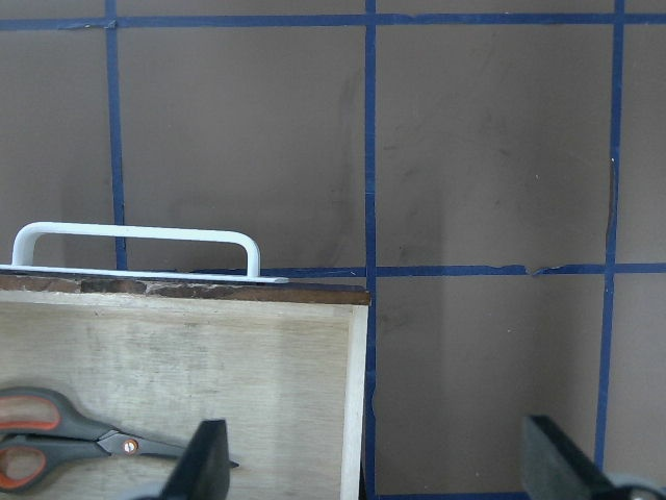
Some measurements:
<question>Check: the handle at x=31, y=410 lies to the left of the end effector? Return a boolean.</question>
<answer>True</answer>
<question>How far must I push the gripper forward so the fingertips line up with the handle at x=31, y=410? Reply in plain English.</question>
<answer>7.0 inches.</answer>
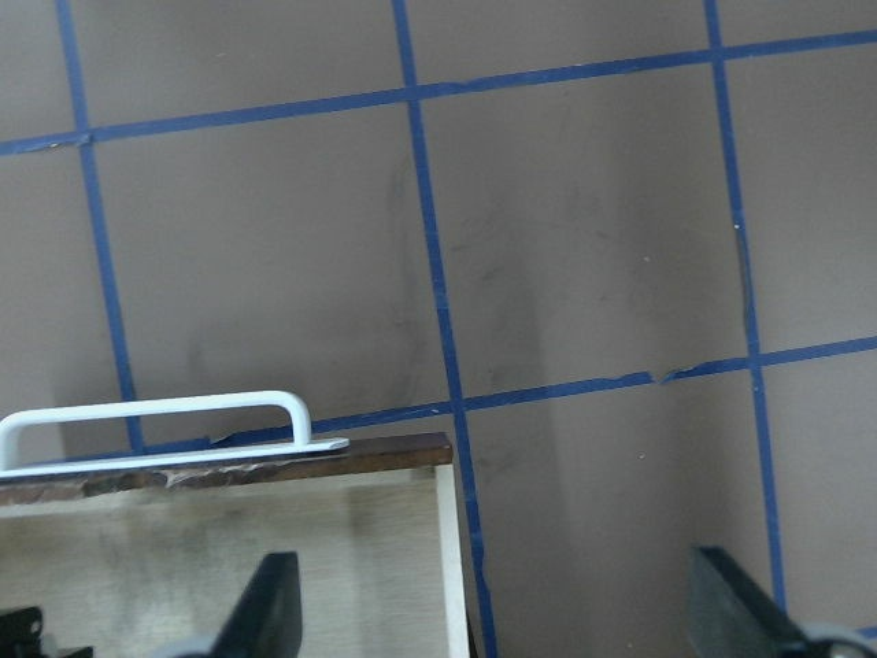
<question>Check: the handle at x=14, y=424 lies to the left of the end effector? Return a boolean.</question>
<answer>True</answer>
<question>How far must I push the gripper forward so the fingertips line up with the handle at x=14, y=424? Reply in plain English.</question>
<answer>7.2 inches.</answer>
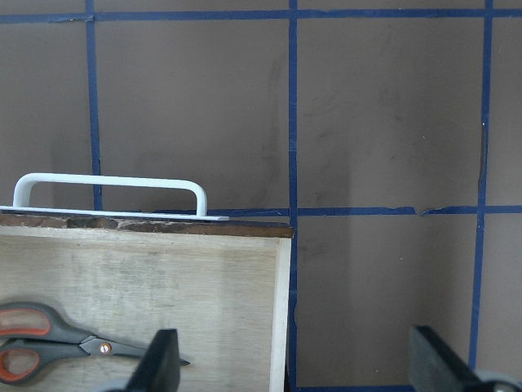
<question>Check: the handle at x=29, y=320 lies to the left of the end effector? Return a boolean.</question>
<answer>True</answer>
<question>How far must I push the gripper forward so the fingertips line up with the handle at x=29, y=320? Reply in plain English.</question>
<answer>7.0 inches.</answer>
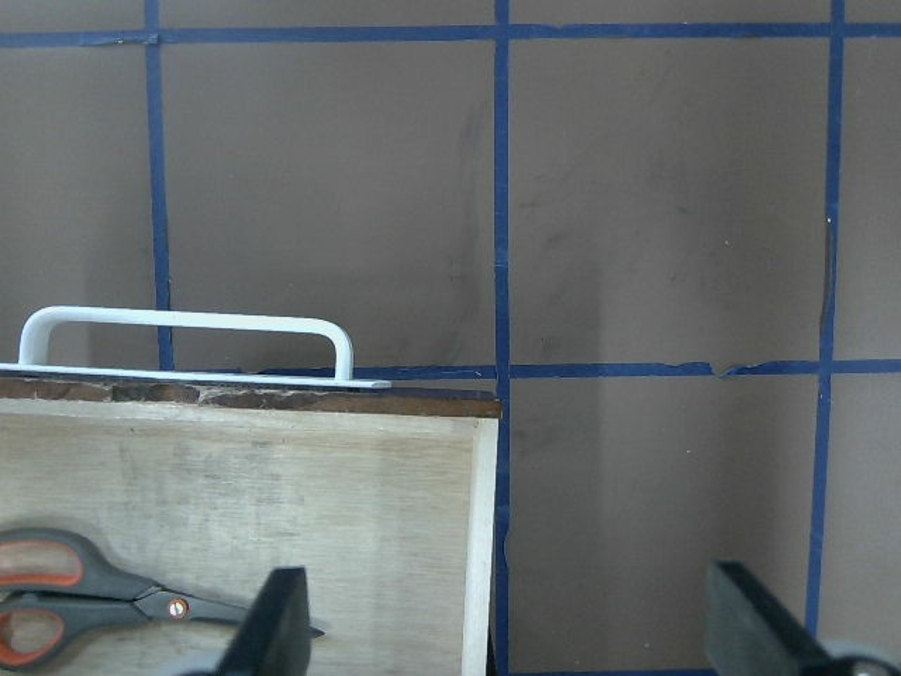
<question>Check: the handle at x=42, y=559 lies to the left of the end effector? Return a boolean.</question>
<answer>True</answer>
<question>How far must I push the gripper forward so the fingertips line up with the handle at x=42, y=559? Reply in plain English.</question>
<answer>7.0 inches.</answer>
